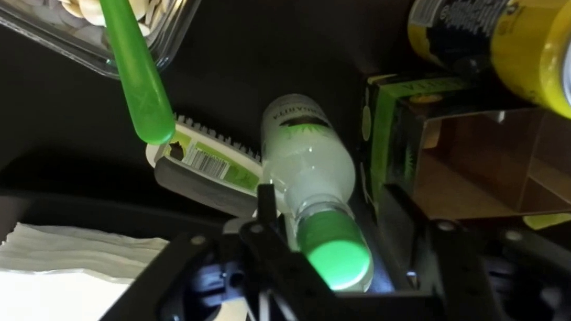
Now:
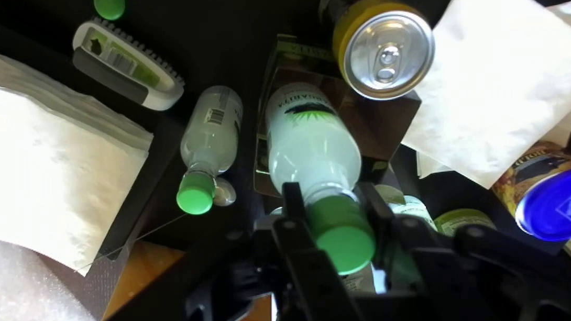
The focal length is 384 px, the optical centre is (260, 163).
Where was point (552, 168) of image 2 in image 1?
out of view
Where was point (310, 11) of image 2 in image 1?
[396, 40]
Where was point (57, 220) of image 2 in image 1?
out of view
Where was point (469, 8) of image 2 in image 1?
out of view
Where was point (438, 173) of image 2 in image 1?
out of view
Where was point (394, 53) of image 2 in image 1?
out of view
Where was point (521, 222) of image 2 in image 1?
out of view
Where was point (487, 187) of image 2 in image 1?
out of view
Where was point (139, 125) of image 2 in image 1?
hidden
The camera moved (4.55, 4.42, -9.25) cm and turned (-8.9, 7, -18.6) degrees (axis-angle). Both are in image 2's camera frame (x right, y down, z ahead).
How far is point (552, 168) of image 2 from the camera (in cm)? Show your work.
Same point in image 1: out of view, so can't triangulate
Estimated depth ≈ 39.5 cm
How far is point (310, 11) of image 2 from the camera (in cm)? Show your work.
Same point in image 1: (396, 40)
Lens distortion: small
Corrected for the turn = (396, 40) rotated by (8.9, -7, 18.6) degrees = (393, 22)
Shift in x = 393 − 310 = 83 px
Pixels from centre = 393 − 260 = 133 px
Depth = (focal length × move right − pixels from centre × move ahead) ÷ shift = (384 × 4.55 − 133 × (-9.25)) ÷ 83 = (1747.2 − (-1230.25)) ÷ 83 = 2977.45 ÷ 83 = 35.9 cm
